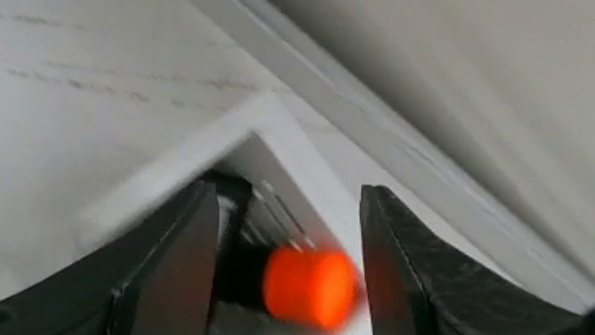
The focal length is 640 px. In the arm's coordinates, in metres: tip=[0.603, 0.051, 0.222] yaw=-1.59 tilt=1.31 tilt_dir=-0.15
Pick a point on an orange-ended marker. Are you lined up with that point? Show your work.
Orange-ended marker: at (309, 285)
Going straight down, the gripper lands at: (123, 298)
Error right in the picture ~ 0.043 m
Error up in the picture ~ -0.007 m (measured parallel to the ground, though from here the point appears above the landing spot)
Picture right, in the arm's axes = (cos(yaw), sin(yaw)) = (cos(-1.59), sin(-1.59)) = (-0.019, -1.000)
Picture up, in the arm's axes = (-sin(yaw), cos(yaw)) = (1.000, -0.019)
Move = error right * picture right + error up * picture up = 0.043 * (-0.019, -1.000) + (-0.007) * (1.000, -0.019) = (-0.008, -0.043) m
Goal = tip + move = (0.603, 0.051) + (-0.008, -0.043) = (0.595, 0.008) m
Distance to move = sqrt((-0.008)**2 + (-0.043)**2) = 0.044 m
Lined up (within 0.02 m)? 0.044 >= 0.02, so no
